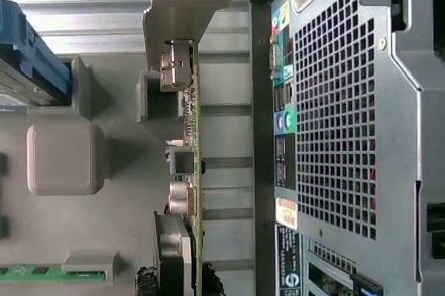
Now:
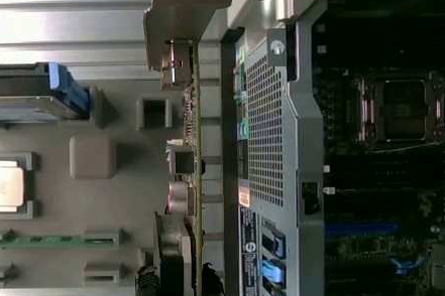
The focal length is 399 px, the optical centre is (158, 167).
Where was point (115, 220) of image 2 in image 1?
[109, 243]
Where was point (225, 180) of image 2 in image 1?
[257, 190]
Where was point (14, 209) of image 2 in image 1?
out of view
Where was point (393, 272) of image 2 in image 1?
out of view
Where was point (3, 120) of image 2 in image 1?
out of view
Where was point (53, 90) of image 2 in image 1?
out of view
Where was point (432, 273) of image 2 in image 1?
out of view
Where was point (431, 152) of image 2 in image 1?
out of view
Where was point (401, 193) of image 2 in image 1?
out of view
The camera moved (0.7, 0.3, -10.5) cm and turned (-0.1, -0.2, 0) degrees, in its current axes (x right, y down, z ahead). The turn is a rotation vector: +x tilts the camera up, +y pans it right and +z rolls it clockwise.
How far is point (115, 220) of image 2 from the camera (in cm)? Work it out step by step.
Match in image 1: (109, 243)
Lens distortion: small
Corrected for the turn = (109, 243) rotated by (0.1, 0.2, 0) degrees = (110, 242)
Shift in y = 242 - 220 = 22 px
Pixels from centre = 242 - 167 = 75 px
Depth = (focal length × move down - pixels from centre × move ahead) / shift = (399 × 0.3 - 75 × (-10.5)) / 22 = (119.7 - (-787.5)) / 22 = 907.2 / 22 = 41.2 cm
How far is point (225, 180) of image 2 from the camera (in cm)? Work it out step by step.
Match in image 1: (257, 190)
Lens distortion: small
Corrected for the turn = (257, 190) rotated by (0.1, 0.2, 0) degrees = (258, 189)
Shift in x = 258 - 225 = 33 px
Pixels from centre = 258 - 158 = 100 px
Depth = (focal length × move right - pixels from centre × move ahead) / shift = (399 × 0.7 - 100 × (-10.5)) / 33 = (279.3 - (-1050)) / 33 = 1329.3 / 33 = 40.3 cm
